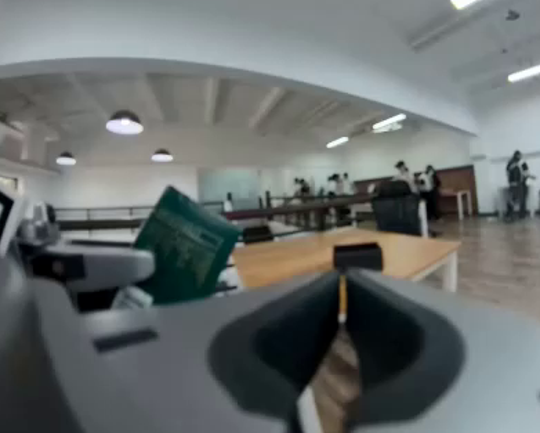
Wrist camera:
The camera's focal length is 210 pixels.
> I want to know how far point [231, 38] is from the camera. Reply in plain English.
The image puts point [231, 38] at a depth of 149 cm.
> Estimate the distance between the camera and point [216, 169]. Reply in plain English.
The distance from the camera to point [216, 169] is 685 cm.
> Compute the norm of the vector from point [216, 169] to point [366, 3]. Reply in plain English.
Measured in 3D, the distance from point [216, 169] to point [366, 3] is 606 cm.
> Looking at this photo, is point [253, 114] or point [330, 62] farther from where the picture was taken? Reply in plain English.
Between point [330, 62] and point [253, 114], the one that lies farther from the camera is point [253, 114].
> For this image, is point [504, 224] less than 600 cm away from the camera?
yes
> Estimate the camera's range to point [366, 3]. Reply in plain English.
Point [366, 3] sits 173 cm from the camera.
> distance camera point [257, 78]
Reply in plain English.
From where the picture was taken, point [257, 78] is about 169 cm away.
